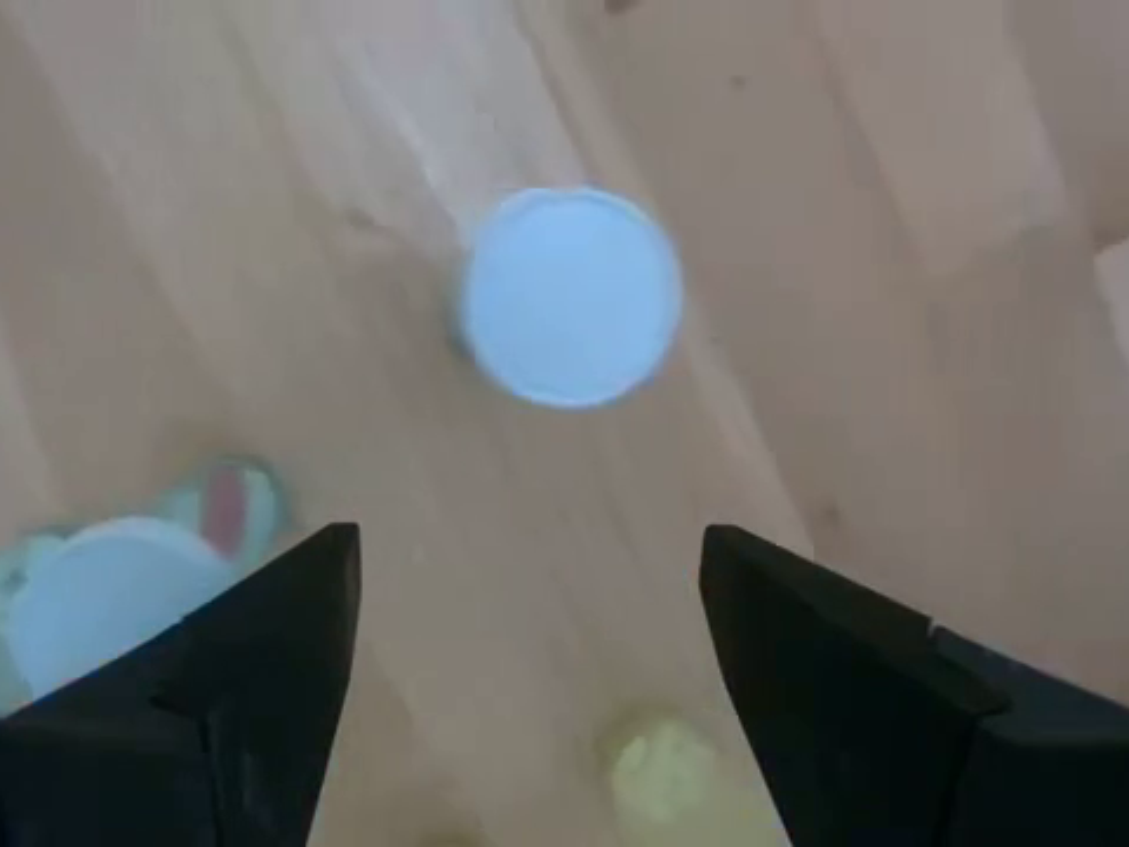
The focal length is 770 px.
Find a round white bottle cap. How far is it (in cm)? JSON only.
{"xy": [572, 297], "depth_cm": 8.9}
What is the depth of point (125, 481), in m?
0.153
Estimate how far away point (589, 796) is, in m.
0.171
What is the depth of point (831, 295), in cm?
20.5
